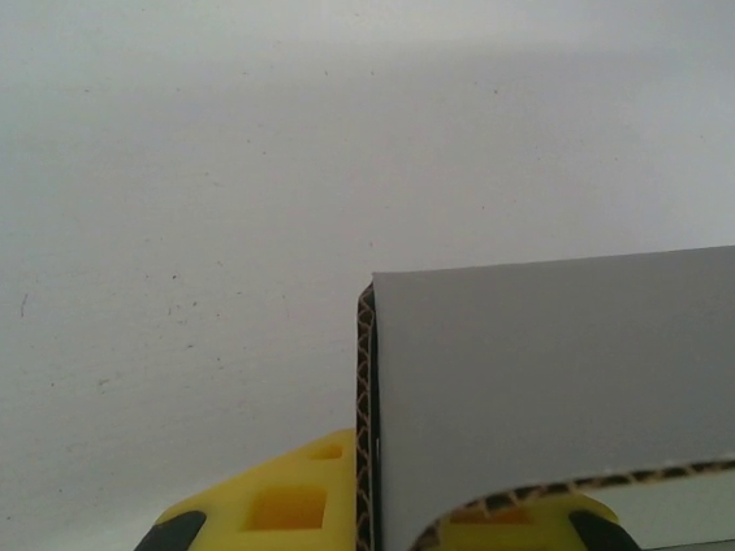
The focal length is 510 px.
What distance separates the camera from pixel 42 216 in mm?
131

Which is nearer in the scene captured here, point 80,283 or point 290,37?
point 80,283

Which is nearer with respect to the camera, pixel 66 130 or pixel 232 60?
pixel 66 130

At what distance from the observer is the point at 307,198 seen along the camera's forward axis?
167mm

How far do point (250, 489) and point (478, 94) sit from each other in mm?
193

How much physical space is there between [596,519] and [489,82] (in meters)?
0.199

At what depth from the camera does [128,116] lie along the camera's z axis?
0.148 metres

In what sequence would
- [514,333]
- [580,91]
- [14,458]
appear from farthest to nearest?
1. [580,91]
2. [14,458]
3. [514,333]

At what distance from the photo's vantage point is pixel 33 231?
0.129 m

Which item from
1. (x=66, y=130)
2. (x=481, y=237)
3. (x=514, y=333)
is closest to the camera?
(x=514, y=333)

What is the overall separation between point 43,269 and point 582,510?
131mm

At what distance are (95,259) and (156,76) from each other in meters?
0.061

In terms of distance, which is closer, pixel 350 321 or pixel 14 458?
pixel 14 458

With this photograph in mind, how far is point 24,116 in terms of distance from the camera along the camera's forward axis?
0.136m

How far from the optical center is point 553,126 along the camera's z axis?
9.21 inches

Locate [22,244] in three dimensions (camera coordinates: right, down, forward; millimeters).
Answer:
(-87, -8, 128)

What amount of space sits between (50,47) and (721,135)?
34.3cm

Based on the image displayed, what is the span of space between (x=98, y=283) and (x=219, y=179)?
0.046 m

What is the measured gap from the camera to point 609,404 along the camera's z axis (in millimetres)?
63

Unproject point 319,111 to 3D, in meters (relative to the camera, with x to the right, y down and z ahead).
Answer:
(-0.017, -0.058, 0.179)

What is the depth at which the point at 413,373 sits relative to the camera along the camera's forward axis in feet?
0.239

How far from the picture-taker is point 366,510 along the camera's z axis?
0.211 feet

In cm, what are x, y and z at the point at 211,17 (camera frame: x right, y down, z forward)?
(-5.3, -8.7, 16.9)
